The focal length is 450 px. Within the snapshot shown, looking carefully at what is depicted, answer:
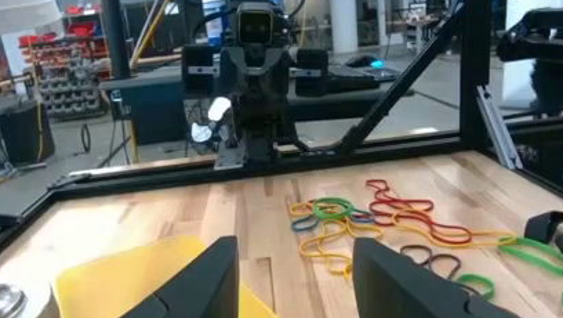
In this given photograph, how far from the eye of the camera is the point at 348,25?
3.219 metres

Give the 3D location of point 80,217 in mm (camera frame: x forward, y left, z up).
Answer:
(484, 225, -66)

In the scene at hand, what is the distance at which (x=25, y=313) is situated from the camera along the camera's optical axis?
0.335 metres

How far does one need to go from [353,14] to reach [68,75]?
7.050ft

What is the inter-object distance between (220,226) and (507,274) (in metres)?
0.250

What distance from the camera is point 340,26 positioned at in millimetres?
3222

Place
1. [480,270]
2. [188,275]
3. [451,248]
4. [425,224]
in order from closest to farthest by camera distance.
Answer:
[188,275] → [480,270] → [451,248] → [425,224]

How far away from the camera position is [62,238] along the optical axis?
17.47 inches

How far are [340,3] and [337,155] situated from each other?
282.6 cm

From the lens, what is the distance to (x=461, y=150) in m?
0.557

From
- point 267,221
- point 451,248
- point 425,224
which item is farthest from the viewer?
point 267,221

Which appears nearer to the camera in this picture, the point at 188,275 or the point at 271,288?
the point at 188,275

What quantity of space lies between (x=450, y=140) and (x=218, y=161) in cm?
29.9

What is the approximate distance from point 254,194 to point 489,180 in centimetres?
24.5

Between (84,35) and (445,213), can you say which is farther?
(84,35)

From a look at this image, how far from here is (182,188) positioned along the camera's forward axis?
0.531m

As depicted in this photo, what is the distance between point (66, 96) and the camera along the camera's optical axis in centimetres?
336.1

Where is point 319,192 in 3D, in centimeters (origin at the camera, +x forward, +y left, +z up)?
(48.4, -4.0, -3.7)

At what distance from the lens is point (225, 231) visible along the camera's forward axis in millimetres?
425

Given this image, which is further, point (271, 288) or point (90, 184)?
point (90, 184)

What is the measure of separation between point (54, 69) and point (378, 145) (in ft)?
10.925

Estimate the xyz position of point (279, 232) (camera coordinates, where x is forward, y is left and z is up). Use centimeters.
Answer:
(41.6, 0.3, -6.9)

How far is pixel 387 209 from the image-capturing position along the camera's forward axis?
1.438ft
